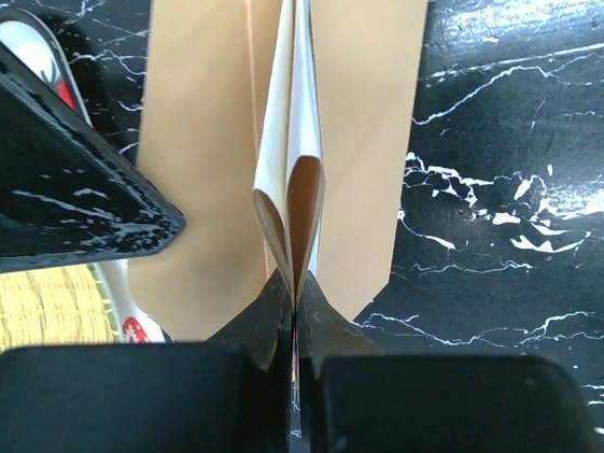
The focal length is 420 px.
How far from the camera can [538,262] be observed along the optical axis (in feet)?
0.806

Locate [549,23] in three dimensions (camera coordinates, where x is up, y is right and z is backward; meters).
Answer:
(0.102, 0.124, -0.206)

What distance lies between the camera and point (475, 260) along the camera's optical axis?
0.259m

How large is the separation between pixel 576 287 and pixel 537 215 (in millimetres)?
50

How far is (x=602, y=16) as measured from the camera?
0.649 feet

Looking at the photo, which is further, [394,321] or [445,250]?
[394,321]

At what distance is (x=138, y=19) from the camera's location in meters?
0.284

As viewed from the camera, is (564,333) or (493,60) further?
(564,333)

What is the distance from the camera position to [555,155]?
0.224 meters

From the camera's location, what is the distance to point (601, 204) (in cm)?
22.4

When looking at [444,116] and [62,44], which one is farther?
[62,44]

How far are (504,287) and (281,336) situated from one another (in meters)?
0.216

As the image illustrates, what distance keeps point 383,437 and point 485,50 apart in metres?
0.236

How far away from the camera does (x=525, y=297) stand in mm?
255

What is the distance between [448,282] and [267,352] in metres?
0.219

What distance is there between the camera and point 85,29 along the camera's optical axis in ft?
0.987

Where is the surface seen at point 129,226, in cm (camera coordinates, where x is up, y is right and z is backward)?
(0.0, -4.3, -10.5)

